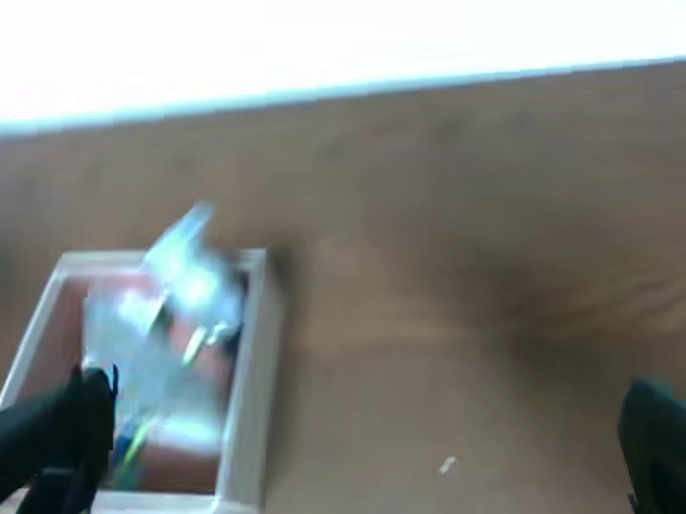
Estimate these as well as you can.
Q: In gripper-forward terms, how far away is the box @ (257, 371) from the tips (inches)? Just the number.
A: 10.1
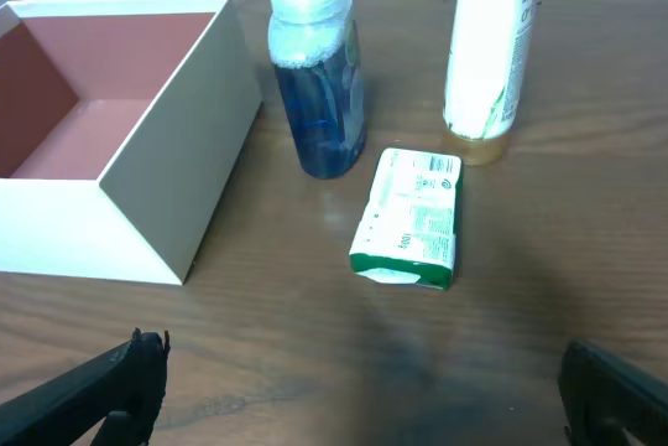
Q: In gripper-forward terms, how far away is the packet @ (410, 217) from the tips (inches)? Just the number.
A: 5.4
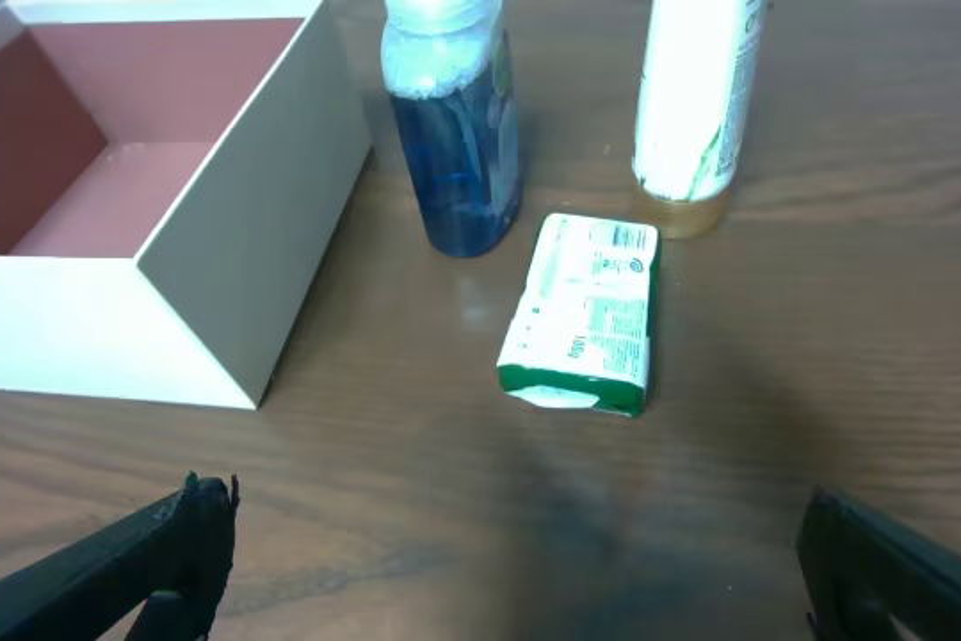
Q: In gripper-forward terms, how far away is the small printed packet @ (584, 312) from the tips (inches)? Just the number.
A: 5.4
